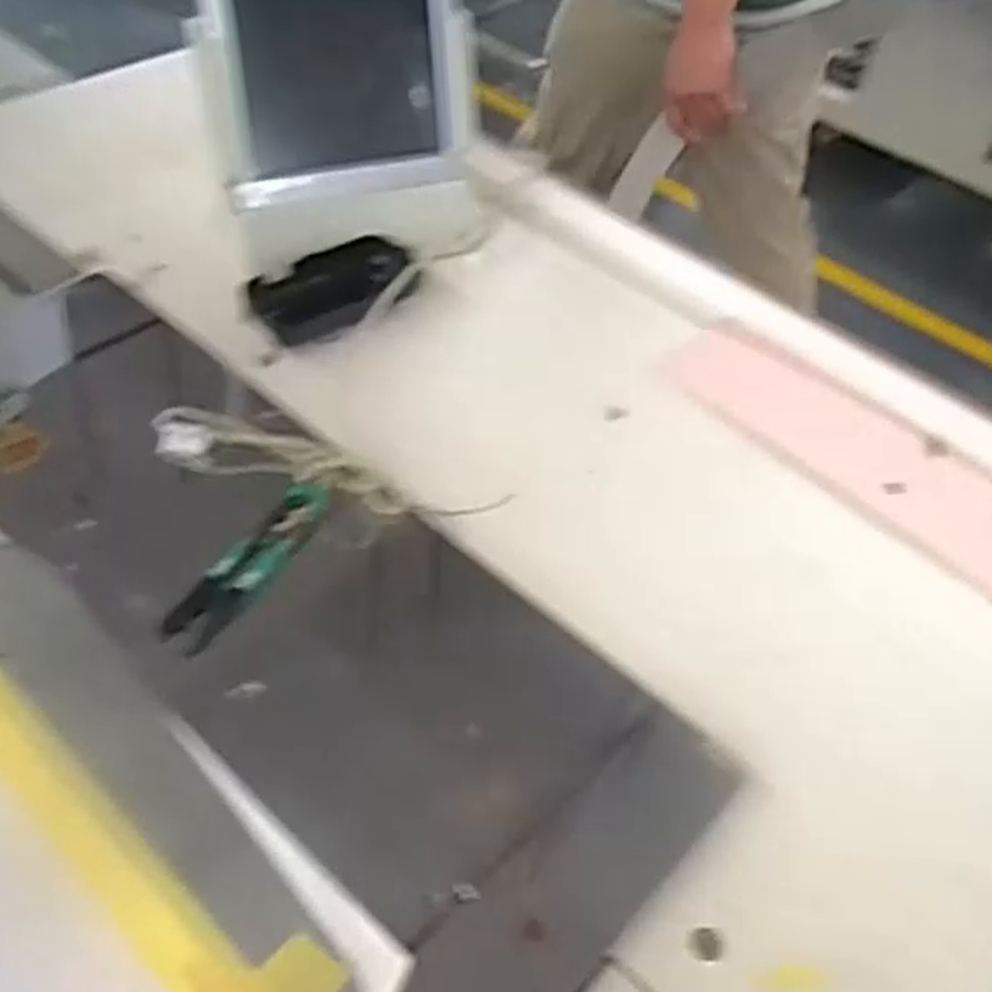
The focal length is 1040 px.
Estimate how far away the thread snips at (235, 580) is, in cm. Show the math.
Edge pixels: (313, 483), (167, 641)
True size ≈ 9.7 cm
Size in the image = √((313 − 167)² + (641 − 483)²) = 215 px
Depth = focal length × true size ÷ size in the image = 1040 × 9.7 ÷ 215 = 46.9 cm
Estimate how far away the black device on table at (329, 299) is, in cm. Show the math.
Edge pixels: (256, 321), (412, 255)
True size ≈ 10.0 cm
Size in the image = √((412 − 256)² + (321 − 255)²) = 169 px
Depth = focal length × true size ÷ size in the image = 1040 × 10.0 ÷ 169 = 61.5 cm
